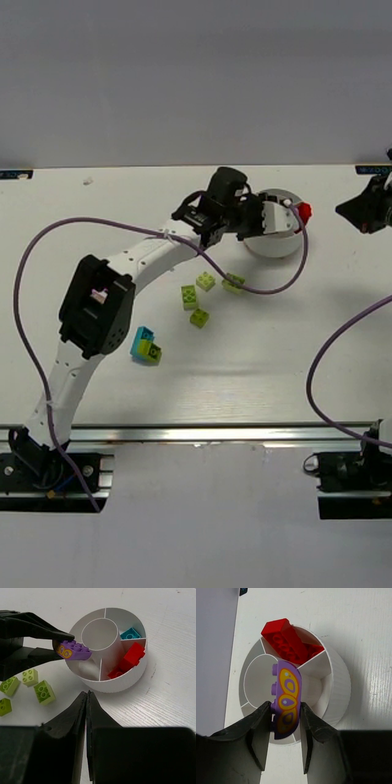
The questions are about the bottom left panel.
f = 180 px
the green bricks located at column 44, row 692 measured length = 2.1 inches
the green bricks located at column 44, row 692 width, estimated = 1.5 inches
the cyan brick located at column 130, row 633 depth (from camera) = 14.4 inches
the green bricks located at column 44, row 692 camera distance = 15.7 inches
